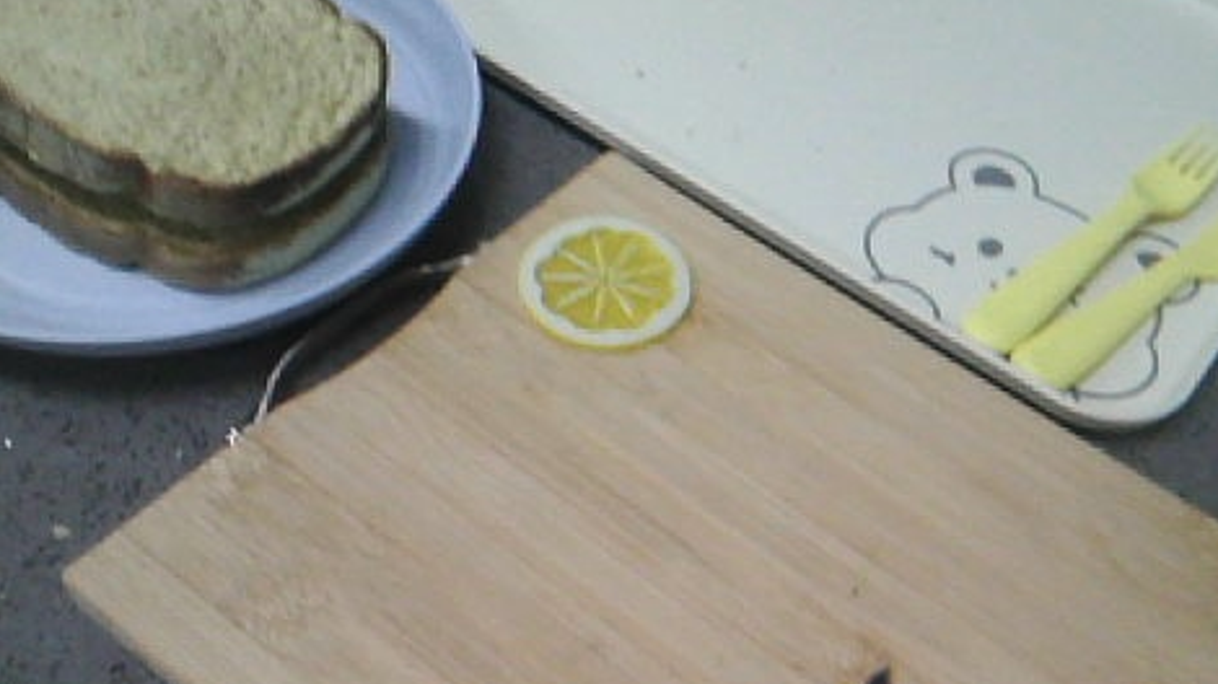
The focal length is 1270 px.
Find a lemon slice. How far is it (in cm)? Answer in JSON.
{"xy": [599, 281], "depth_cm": 42.3}
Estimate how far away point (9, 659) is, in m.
0.352
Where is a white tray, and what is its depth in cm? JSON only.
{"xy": [887, 81], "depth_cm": 52.3}
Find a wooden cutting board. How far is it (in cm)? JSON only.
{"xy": [628, 573], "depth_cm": 36.8}
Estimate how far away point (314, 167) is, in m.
0.407
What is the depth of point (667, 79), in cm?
50.8
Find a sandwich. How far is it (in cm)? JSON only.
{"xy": [133, 76], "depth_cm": 40.1}
